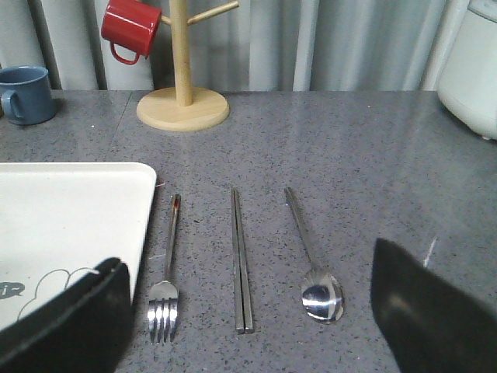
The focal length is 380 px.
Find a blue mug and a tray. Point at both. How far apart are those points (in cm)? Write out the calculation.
Blue mug: at (23, 93), depth ~ 54.2 cm
Tray: at (70, 210), depth ~ 42.0 cm
Difference across the image ~ 19.5 cm
Depth difference = 54.2 - 42.0 = 12.2 cm
Total distance = sqrt(difference across the image**2 + depth difference**2) = sqrt(19.5**2 + 12.2**2) = 23.0 cm
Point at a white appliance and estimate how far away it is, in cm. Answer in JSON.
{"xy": [474, 61], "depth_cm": 56.2}
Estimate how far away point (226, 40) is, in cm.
69.1
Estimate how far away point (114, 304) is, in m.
0.100
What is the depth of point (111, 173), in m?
0.475
